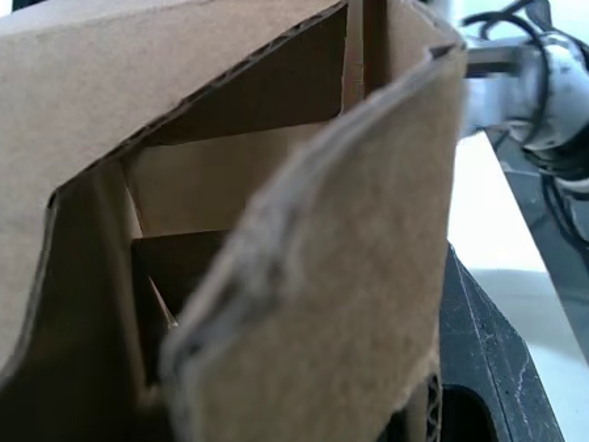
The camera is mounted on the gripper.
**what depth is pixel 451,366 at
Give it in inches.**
2.6 inches

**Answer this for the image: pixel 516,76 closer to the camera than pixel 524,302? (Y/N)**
Y

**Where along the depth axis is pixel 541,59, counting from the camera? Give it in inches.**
11.3 inches

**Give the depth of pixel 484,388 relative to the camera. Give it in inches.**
2.4 inches

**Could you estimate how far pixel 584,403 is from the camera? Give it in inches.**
13.4 inches

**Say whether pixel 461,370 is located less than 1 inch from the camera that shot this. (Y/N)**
N

